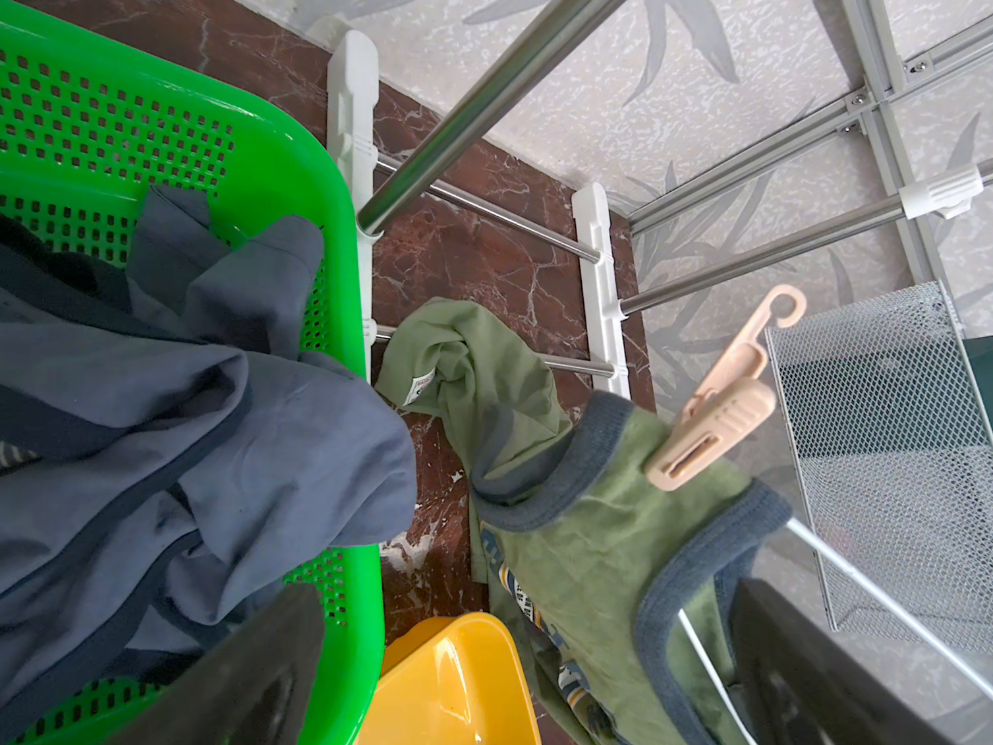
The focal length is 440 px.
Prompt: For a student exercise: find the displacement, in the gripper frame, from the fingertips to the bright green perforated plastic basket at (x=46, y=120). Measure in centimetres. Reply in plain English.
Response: Relative to the gripper's fingertips, the bright green perforated plastic basket at (x=46, y=120) is positioned 26.5 cm to the left, 8.5 cm up and 21.1 cm forward.

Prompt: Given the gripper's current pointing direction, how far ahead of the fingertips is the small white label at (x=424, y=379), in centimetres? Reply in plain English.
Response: Moving straight along its axis, the tool tip reaches the level of the small white label at (x=424, y=379) after 27.2 cm.

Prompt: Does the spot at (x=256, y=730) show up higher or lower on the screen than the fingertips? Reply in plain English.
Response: In the picture, the spot at (x=256, y=730) appears lower than the fingertips.

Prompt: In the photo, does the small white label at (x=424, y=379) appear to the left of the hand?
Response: Yes.

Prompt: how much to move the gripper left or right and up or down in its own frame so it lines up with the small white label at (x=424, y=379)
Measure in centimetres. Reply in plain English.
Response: Aligning the claw with the small white label at (x=424, y=379) in gripper coordinates takes 8.7 cm to the left and 10.4 cm down.

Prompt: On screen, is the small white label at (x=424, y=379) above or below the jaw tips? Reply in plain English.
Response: The small white label at (x=424, y=379) appears above the jaw tips in the photo.

